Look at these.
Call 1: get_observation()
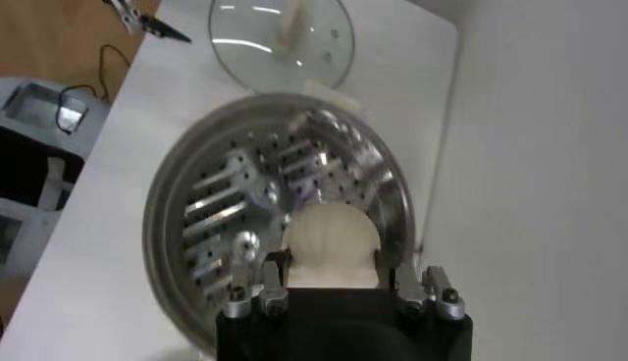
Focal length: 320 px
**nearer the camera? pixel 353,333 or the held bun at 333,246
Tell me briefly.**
That's pixel 353,333.

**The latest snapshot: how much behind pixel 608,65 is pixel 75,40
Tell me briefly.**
That's about 37.0 inches.

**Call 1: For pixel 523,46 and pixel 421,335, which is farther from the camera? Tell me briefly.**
It would be pixel 523,46.

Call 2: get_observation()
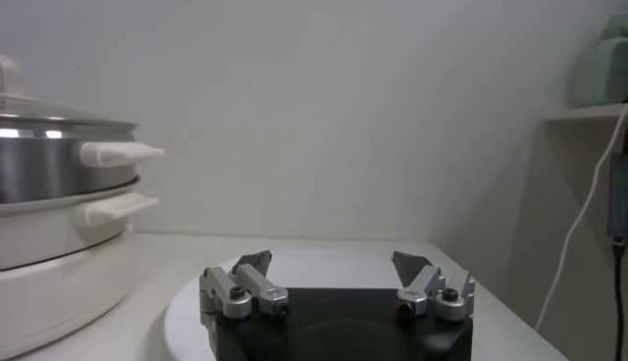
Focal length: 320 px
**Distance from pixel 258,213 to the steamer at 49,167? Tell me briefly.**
roughly 15.8 inches

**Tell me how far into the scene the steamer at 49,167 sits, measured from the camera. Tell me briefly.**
Depth: 11.7 inches.

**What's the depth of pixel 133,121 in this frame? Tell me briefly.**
The camera is 24.7 inches from pixel 133,121.

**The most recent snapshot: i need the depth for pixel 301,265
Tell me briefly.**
Roughly 20.9 inches.

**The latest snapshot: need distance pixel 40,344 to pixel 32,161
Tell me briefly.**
roughly 6.9 inches

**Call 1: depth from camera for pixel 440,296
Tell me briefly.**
Estimated at 6.0 inches.

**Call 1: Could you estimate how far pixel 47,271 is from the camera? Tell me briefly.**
18.0 inches or so.

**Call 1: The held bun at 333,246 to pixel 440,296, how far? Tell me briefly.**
They're about 3.3 inches apart.

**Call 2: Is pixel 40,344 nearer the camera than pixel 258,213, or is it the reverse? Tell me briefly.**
Looks like pixel 40,344.

